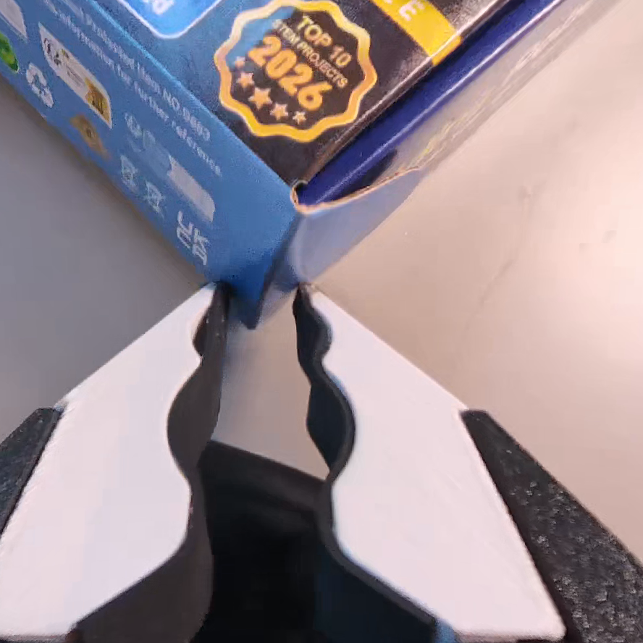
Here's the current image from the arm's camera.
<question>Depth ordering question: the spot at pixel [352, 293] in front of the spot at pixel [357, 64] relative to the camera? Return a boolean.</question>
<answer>False</answer>
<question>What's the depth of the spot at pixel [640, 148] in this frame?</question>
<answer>19.5 cm</answer>
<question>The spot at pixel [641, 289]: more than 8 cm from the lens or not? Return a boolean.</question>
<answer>True</answer>
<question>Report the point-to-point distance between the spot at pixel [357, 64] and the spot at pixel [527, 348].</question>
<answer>9.7 cm</answer>
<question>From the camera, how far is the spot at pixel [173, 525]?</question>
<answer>7.2 cm</answer>
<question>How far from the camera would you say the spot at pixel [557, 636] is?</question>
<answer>6.4 cm</answer>
